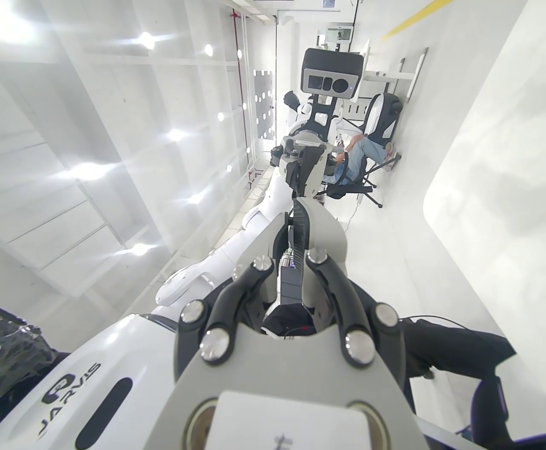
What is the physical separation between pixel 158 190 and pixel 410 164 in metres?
4.406

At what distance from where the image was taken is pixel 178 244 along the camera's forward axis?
4.535 m

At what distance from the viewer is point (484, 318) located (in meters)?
0.933

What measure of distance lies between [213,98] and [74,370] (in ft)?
19.458

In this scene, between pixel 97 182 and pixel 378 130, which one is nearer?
pixel 378 130

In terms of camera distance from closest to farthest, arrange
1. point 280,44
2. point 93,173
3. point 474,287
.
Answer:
point 474,287, point 93,173, point 280,44

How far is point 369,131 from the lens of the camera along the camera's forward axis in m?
2.553

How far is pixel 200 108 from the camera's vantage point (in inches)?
183.62

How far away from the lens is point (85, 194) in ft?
9.549

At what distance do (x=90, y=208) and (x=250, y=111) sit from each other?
511.6cm

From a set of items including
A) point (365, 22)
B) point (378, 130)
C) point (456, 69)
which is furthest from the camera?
point (365, 22)

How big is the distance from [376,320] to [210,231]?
589.0 cm

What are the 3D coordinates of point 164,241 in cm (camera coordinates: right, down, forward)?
(-276.9, 68.5, 420.0)

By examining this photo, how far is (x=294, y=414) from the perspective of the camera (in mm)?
46

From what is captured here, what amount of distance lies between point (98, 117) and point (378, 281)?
15.066ft

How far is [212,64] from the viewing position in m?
4.841

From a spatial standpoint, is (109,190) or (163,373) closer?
(163,373)

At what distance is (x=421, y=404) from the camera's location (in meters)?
1.208

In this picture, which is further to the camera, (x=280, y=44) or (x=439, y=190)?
(x=280, y=44)

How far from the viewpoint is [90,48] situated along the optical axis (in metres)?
2.688

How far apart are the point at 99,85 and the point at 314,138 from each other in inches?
167.18

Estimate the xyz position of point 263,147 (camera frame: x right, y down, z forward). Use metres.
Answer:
(-0.974, -2.368, 7.110)

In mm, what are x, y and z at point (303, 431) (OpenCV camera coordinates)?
(3, 51, 44)
